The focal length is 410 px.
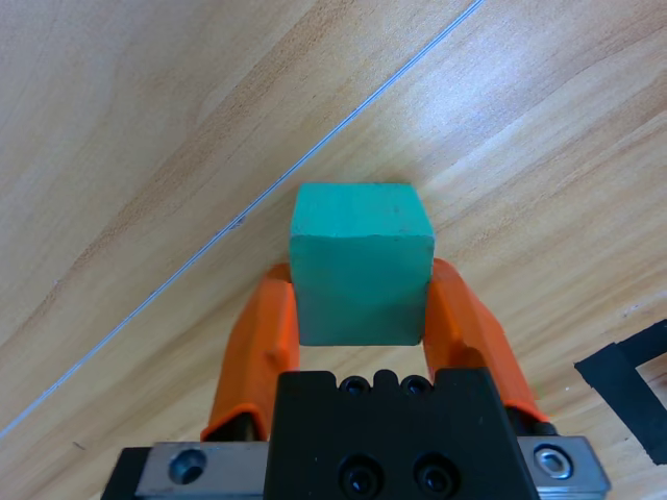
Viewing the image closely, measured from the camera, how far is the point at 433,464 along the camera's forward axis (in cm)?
6.5

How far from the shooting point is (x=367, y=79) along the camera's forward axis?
0.422 ft

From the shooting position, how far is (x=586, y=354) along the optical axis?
0.610 ft

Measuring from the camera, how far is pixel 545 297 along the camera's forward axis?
0.170 m

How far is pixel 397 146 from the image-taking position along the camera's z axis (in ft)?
0.457

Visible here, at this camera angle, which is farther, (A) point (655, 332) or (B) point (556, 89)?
(A) point (655, 332)

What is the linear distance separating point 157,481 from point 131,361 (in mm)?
137

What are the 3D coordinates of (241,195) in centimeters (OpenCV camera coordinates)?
(-3.3, -2.1, 14.9)

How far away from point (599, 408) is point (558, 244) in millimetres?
105

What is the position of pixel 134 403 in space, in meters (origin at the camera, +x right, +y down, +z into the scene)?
(-0.100, 0.077, 0.206)

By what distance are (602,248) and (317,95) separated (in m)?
0.123

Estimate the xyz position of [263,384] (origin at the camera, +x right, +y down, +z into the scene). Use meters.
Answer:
(-0.015, 0.029, 0.091)

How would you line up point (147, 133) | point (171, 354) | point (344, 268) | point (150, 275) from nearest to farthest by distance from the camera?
point (344, 268), point (147, 133), point (150, 275), point (171, 354)

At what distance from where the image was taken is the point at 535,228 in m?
0.154

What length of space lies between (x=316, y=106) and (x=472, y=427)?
0.343 feet

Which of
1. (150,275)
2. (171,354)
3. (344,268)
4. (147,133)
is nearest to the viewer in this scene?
(344,268)

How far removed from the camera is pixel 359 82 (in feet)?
0.424

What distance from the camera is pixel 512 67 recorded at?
0.126 meters

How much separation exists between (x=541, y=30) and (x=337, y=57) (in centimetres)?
6.1

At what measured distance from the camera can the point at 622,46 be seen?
12.3 centimetres

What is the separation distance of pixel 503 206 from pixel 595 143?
35 mm

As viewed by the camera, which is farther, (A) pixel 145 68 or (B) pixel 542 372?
(B) pixel 542 372

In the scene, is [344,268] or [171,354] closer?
[344,268]
